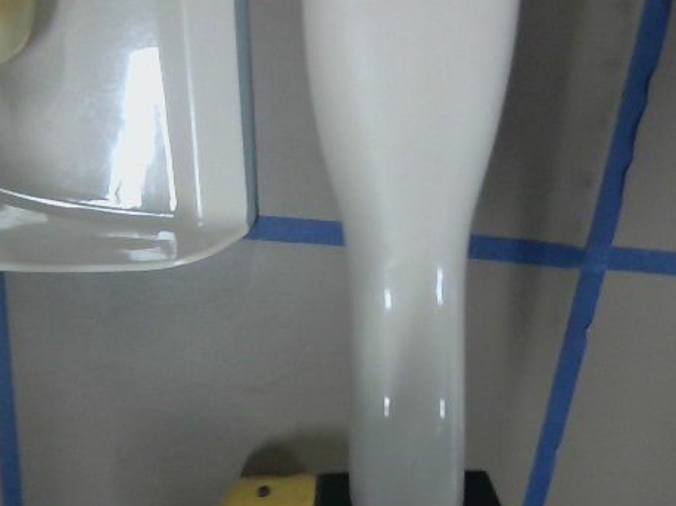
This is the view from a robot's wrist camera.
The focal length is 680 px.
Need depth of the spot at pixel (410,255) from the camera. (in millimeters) 130mm
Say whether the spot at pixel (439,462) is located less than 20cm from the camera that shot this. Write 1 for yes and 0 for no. 1
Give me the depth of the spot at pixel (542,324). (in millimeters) 275mm
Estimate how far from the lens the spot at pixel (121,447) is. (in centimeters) 30.3cm
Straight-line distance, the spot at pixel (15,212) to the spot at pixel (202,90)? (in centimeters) 8.6cm
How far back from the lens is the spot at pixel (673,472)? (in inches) 11.7in
